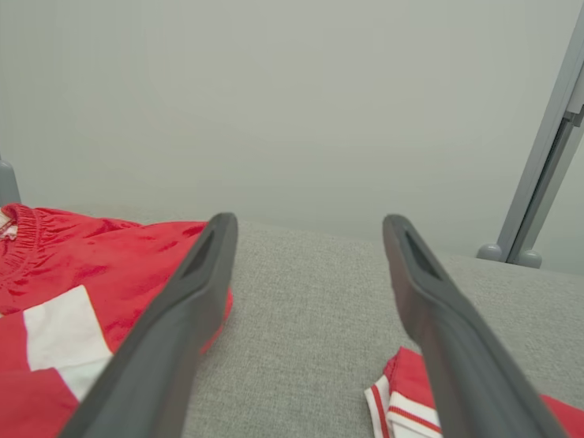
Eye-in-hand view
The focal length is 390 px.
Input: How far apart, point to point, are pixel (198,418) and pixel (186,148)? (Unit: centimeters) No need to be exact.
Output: 57
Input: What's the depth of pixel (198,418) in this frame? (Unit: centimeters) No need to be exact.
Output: 22
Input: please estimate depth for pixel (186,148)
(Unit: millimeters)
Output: 714
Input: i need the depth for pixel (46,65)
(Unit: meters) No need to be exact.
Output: 0.70
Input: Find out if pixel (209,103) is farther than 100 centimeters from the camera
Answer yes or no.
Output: no
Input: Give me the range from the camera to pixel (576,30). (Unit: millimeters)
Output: 501
